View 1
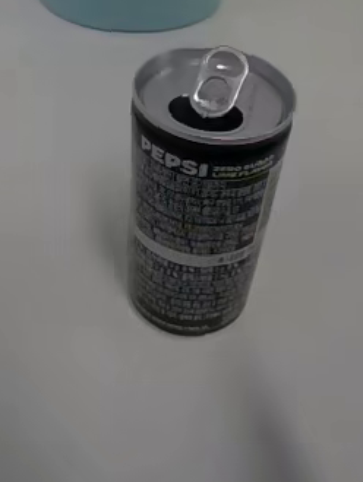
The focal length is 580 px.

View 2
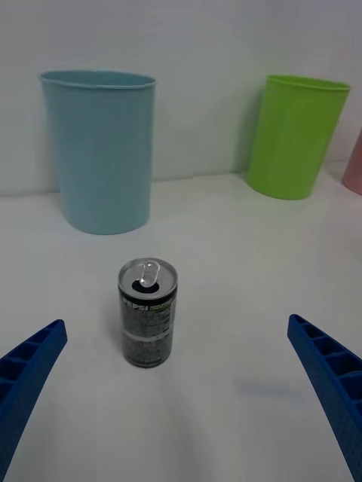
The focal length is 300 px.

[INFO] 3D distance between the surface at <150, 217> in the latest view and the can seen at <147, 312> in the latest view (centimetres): 31.8
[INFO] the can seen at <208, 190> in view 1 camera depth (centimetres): 17.4
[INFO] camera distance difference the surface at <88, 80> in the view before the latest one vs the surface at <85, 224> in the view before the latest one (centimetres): 8.7
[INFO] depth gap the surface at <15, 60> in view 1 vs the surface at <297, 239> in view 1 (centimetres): 9.9
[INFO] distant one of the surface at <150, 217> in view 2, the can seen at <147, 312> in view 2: surface at <150, 217> in view 2
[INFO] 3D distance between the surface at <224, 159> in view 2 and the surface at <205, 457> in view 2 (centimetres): 60.8
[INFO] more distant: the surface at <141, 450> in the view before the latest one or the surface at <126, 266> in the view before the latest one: surface at <126, 266> in the view before the latest one
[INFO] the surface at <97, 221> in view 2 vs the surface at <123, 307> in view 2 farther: surface at <97, 221> in view 2
